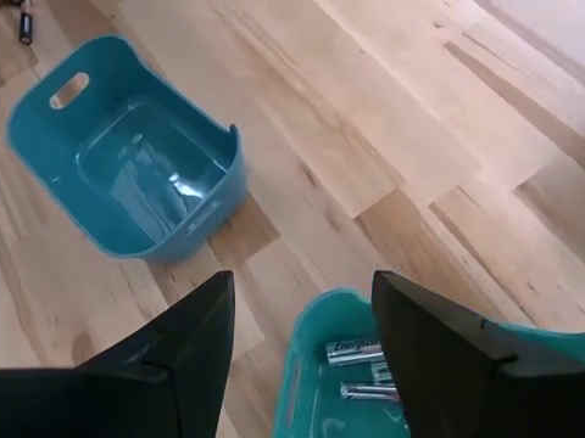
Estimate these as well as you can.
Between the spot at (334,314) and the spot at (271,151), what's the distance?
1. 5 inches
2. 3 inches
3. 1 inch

1

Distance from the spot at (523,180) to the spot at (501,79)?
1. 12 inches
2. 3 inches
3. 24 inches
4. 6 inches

2

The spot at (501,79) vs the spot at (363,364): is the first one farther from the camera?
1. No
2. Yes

2

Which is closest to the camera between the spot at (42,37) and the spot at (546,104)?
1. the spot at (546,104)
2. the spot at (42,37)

1

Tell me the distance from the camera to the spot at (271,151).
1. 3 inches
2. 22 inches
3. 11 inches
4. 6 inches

3

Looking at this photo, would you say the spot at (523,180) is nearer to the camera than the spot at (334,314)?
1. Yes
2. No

2

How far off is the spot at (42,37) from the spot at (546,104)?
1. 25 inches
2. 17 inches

2

